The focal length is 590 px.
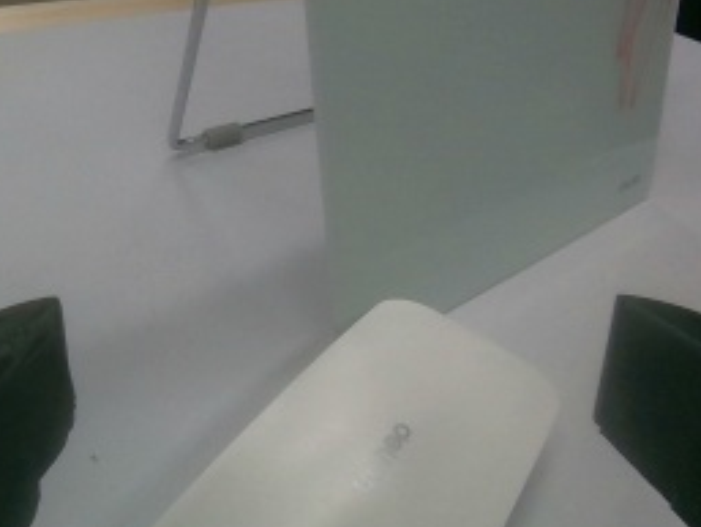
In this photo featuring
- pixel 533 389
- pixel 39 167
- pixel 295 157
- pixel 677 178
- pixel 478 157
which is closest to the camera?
pixel 533 389

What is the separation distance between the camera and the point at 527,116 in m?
0.236

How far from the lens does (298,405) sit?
6.16 inches

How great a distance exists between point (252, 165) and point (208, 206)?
42 millimetres

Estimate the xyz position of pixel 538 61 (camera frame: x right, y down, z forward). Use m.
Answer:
(0.068, -0.075, 0.232)

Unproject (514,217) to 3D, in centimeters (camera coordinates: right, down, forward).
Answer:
(6.5, -1.8, 24.9)

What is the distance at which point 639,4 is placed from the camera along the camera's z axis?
271 mm

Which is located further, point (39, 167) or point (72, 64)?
point (72, 64)

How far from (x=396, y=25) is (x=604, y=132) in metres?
0.143

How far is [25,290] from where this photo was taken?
202mm

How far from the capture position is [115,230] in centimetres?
23.5

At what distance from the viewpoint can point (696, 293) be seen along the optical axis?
273 millimetres

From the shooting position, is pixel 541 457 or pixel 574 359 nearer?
pixel 541 457

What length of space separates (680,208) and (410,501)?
0.844 feet

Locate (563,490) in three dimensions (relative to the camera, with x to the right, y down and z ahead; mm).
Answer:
(63, 68, 185)

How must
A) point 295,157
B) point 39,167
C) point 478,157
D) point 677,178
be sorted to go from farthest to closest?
point 677,178 → point 295,157 → point 39,167 → point 478,157

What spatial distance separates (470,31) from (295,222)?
0.105m

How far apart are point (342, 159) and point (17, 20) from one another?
382 mm

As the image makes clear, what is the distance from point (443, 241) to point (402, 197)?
0.030 m

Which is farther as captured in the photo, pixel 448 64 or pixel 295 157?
pixel 295 157

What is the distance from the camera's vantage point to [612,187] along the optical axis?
302 mm

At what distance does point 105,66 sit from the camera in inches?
13.59

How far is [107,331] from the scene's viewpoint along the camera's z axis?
19.6 cm
